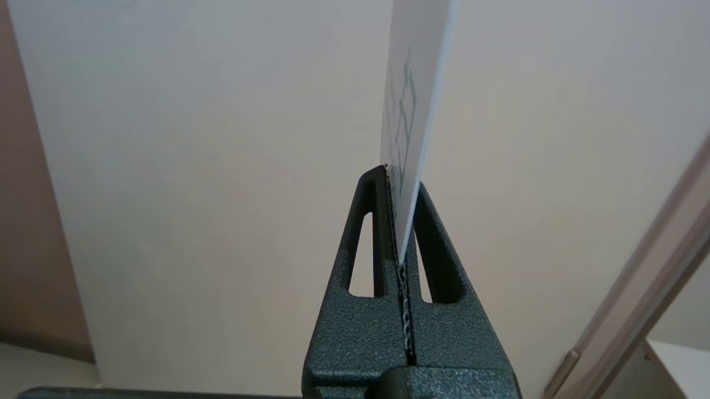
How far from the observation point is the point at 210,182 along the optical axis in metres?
0.58

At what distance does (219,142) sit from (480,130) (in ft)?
1.16

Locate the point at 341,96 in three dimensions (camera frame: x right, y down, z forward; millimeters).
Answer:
(-18, -132, 500)

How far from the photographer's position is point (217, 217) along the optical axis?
609 mm

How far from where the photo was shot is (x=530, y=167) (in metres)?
0.52

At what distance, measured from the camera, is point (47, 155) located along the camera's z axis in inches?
23.17

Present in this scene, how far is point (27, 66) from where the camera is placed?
52.5cm

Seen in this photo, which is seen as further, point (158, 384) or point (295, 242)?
point (158, 384)

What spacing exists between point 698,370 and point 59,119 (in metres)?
0.99

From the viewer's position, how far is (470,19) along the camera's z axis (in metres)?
0.44

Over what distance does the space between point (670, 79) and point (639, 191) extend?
0.14 metres

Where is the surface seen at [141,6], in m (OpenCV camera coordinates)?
(-0.262, -0.237, 0.473)

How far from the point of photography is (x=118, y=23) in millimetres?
486

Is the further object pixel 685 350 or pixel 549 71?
pixel 685 350

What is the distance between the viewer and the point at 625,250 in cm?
55.7

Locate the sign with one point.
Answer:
[417, 73]

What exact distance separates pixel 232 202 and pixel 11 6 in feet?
1.21

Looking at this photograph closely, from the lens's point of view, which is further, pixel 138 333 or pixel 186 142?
pixel 138 333
